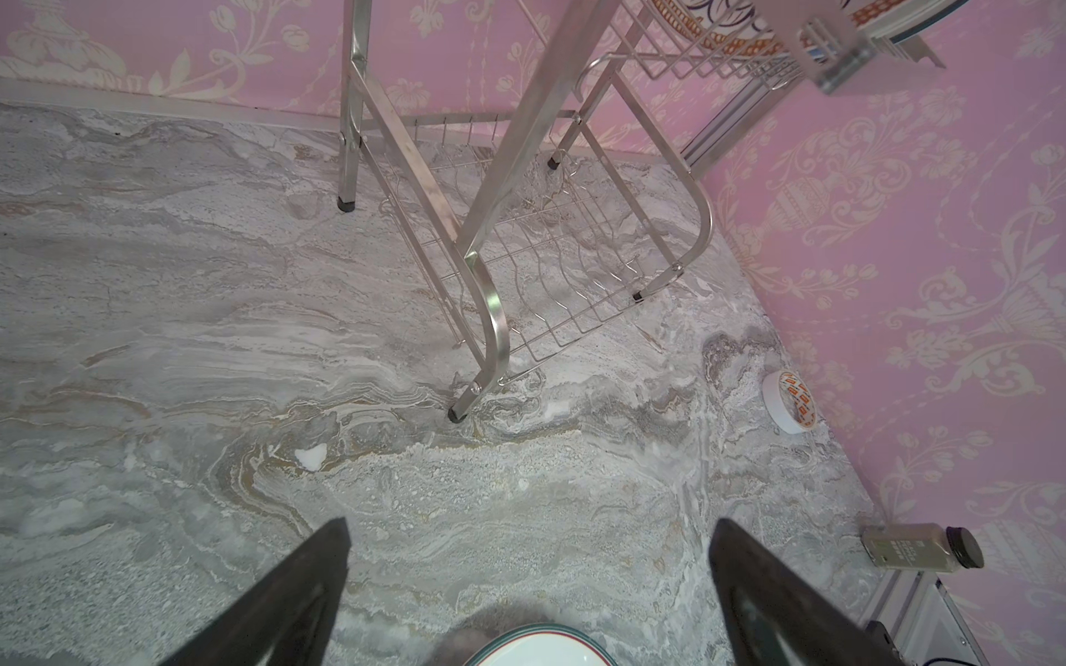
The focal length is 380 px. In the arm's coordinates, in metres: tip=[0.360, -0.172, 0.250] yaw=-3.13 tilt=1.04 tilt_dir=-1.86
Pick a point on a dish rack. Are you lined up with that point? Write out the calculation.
Dish rack: pixel (538, 260)
Going straight down, the gripper lands at: (382, 548)
Gap right in the image ≈ 0.135 m
Gap up in the image ≈ 0.295 m
Image right, in the arm's axes = (cos(yaw), sin(yaw)) = (cos(-3.13), sin(-3.13)) = (-1.000, -0.012)
Image up, in the arm's axes = (-sin(yaw), cos(yaw)) = (0.012, -1.000)
Move = gap right × image right + gap up × image up = 0.135 × (-1.000, -0.012) + 0.295 × (0.012, -1.000) = (-0.131, -0.297) m
New position = tip + move = (0.360, -0.172) + (-0.131, -0.297) = (0.229, -0.469) m
Distance to move = √((-0.131)² + (-0.297)²) = 0.325 m
Lined up (within 0.02 m)? 0.325 ≥ 0.02, so no
